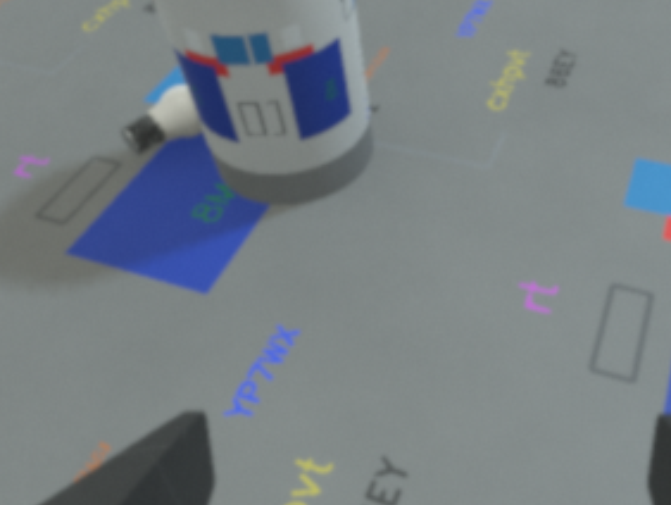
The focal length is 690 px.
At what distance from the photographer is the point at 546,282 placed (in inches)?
8.47

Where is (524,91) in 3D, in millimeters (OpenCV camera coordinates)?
(78, -67, 281)

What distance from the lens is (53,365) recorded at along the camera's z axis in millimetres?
223

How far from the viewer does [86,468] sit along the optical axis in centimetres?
19.8

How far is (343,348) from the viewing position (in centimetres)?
21.1

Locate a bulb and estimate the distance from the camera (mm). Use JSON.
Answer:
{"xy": [162, 122], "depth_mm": 275}

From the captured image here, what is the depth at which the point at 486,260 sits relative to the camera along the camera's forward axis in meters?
0.225

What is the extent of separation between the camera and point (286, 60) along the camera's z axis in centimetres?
21.3

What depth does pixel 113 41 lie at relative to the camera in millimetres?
344

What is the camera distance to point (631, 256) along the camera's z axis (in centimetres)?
21.7

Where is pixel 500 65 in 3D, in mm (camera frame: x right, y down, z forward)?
(72, -81, 295)
